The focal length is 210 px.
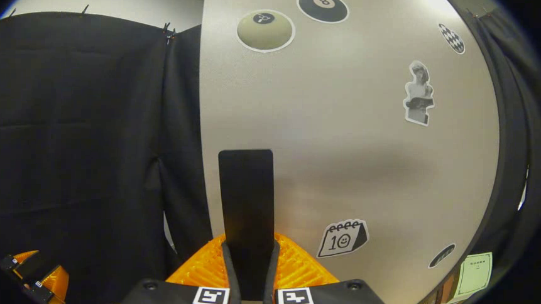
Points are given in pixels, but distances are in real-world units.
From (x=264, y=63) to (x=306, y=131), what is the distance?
7.1 cm

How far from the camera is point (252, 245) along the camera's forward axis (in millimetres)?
125

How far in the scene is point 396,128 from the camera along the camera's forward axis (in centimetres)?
14.6

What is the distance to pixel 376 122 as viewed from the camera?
148mm

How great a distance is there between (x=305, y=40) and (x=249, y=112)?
85 mm

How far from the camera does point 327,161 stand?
153 mm

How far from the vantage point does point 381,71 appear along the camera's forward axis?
0.466ft

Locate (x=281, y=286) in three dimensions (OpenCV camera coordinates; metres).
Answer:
(0.007, 0.075, 0.077)

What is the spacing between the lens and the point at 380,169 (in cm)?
15.1

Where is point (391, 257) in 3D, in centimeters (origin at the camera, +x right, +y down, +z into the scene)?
(13.1, 12.5, 15.5)

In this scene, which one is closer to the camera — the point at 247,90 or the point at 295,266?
the point at 295,266

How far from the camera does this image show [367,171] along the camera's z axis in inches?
5.98

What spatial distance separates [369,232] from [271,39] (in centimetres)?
21.2

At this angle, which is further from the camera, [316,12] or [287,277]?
[316,12]

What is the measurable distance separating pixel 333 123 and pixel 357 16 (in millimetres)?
123

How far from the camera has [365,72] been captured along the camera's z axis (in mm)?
143

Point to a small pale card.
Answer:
(474,272)
